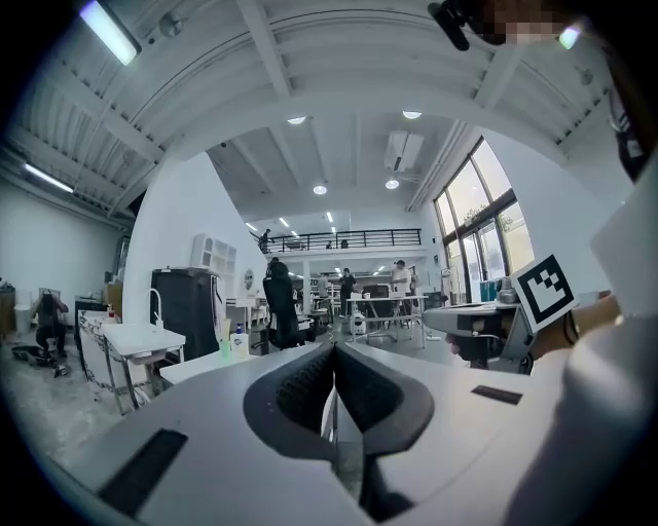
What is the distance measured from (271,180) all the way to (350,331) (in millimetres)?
7180

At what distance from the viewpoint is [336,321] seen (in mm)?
4763

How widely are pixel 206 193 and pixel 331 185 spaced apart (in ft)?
18.59

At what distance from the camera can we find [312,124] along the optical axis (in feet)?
13.11

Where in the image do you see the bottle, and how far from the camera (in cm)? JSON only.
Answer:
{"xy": [240, 340], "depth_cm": 68.3}

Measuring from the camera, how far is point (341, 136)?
4532mm

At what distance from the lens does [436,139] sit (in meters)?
3.66

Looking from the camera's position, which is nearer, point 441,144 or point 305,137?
point 441,144

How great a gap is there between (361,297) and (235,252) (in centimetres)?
312.6

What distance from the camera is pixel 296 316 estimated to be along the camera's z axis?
1440 millimetres

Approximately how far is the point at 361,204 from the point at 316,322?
21.463ft

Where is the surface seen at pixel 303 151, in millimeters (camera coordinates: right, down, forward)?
(-1070, -4447, 5259)

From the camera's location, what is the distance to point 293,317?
1426 millimetres

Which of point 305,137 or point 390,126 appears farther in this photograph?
point 305,137

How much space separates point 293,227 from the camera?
862.9 cm

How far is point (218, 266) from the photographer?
9.367 ft

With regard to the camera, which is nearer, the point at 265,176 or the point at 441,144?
the point at 441,144

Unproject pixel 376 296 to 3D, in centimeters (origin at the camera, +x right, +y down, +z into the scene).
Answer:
(83.3, 58.2, 273.8)
